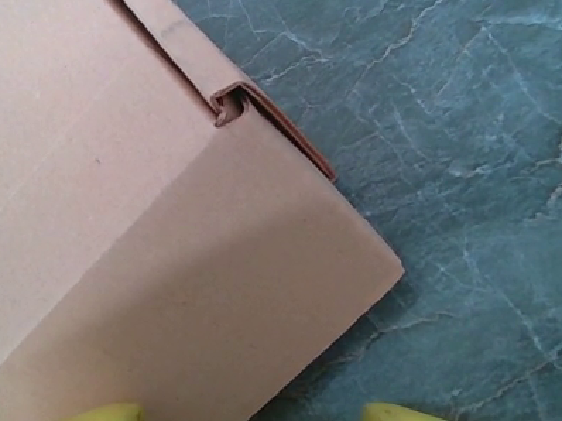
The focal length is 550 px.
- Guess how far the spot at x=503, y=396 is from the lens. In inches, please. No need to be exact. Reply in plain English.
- Seen from the camera, the spot at x=503, y=396 lies at a depth of 4 inches.
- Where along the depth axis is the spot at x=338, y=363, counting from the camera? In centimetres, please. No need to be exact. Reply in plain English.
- The z-distance from the camera to the spot at x=338, y=363 is 10 centimetres.
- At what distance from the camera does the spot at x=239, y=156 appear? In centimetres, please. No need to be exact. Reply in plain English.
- Measured from the camera, the spot at x=239, y=156 is 8 centimetres away.
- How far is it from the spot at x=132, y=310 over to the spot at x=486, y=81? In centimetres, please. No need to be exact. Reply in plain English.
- The estimated distance from the spot at x=486, y=81 to the spot at x=132, y=310 is 8 centimetres.
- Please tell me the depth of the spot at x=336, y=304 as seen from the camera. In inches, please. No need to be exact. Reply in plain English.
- From the lens, the spot at x=336, y=304 is about 4 inches away.
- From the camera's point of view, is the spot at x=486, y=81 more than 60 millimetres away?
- yep
